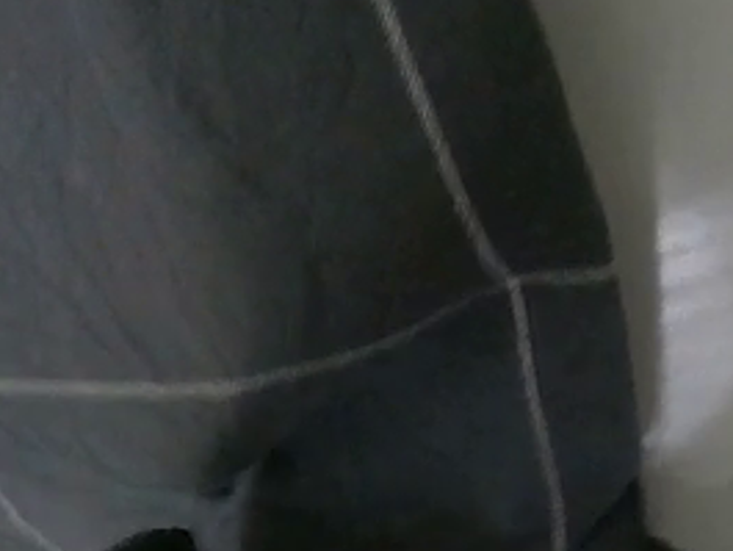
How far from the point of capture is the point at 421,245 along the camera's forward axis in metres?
0.114

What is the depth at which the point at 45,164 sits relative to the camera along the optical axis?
0.441ft

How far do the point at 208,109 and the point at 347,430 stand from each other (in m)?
0.042

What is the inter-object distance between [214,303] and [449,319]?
2.8 cm

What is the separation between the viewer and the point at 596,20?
0.103 metres

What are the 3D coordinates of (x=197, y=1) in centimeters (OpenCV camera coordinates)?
(-1.6, -2.5, 10.8)

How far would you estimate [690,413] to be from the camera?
0.124 metres

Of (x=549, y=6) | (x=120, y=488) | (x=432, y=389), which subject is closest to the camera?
(x=549, y=6)

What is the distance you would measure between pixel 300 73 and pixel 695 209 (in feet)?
0.135

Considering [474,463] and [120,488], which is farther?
[120,488]

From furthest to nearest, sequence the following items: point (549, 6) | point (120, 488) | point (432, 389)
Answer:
point (120, 488) → point (432, 389) → point (549, 6)

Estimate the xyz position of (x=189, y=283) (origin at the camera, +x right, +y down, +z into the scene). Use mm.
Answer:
(-20, 1, 129)

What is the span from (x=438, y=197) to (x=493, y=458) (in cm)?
3.4

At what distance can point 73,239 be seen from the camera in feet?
0.450

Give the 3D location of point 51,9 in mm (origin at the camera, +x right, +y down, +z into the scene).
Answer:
(-33, -27, 120)

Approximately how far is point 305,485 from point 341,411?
15 mm

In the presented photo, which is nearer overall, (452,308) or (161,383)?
(452,308)

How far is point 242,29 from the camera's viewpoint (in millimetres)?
108

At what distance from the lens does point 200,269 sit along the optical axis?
0.415ft

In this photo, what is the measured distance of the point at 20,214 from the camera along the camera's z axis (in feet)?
0.461

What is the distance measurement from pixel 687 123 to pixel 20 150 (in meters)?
0.078

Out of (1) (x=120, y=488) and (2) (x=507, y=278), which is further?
(1) (x=120, y=488)

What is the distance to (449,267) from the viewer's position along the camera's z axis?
0.115m
